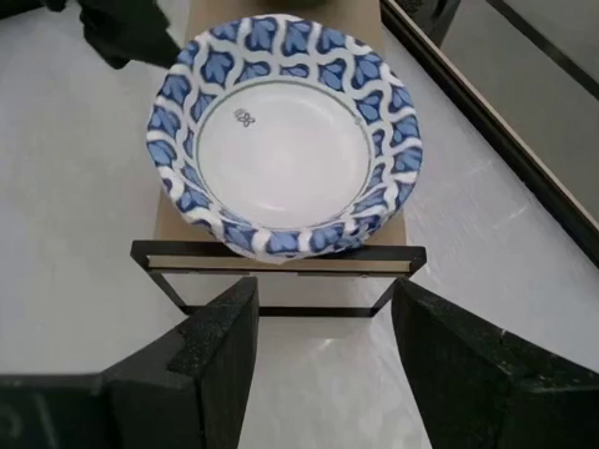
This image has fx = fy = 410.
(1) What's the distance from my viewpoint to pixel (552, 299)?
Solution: 47.4 cm
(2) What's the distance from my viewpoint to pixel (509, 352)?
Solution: 6.7 cm
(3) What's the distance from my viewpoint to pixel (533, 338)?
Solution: 45.3 cm
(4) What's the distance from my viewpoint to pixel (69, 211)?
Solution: 50.6 cm
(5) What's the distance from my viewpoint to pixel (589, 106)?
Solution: 161.2 cm
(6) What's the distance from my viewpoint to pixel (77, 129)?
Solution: 56.2 cm
